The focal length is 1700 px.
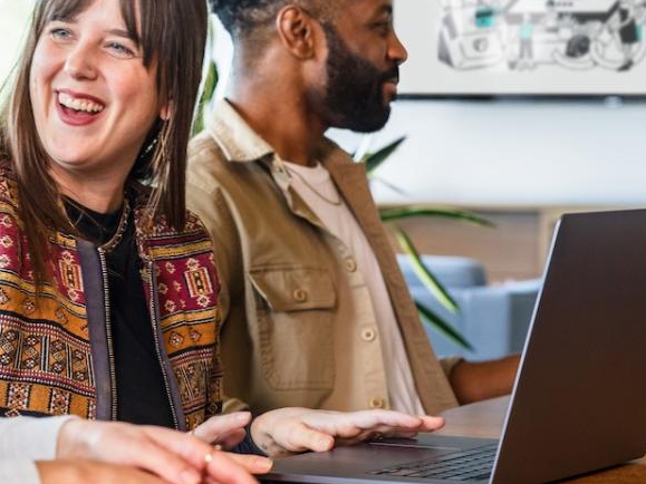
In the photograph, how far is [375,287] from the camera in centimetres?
282

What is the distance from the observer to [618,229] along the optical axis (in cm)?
157

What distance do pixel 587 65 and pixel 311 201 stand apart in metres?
4.16

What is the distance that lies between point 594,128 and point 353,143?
3.14 feet

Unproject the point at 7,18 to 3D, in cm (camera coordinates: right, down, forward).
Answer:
(-103, -73, 548)

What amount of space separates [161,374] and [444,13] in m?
5.03

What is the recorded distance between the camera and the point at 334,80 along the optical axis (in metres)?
2.96

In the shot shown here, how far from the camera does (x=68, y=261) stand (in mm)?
2025

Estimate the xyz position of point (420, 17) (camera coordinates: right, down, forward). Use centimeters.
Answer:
(39, -92, 699)

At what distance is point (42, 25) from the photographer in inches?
85.3

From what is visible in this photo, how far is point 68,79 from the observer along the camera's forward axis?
7.01ft

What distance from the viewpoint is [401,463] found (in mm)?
1628

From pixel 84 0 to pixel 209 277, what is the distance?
0.40 meters

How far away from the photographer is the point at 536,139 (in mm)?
6917

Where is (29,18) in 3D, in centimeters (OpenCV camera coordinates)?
(-38, -29, 220)

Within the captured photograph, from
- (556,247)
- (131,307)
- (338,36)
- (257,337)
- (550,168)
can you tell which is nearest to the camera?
(556,247)

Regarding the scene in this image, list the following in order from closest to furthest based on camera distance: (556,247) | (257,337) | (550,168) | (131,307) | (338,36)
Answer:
(556,247) < (131,307) < (257,337) < (338,36) < (550,168)

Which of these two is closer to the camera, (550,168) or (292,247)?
(292,247)

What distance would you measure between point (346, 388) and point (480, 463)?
3.39 ft

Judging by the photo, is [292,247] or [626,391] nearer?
[626,391]

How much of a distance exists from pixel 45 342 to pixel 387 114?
1312mm

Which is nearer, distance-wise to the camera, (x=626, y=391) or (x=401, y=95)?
(x=626, y=391)

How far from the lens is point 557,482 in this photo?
1.58 m
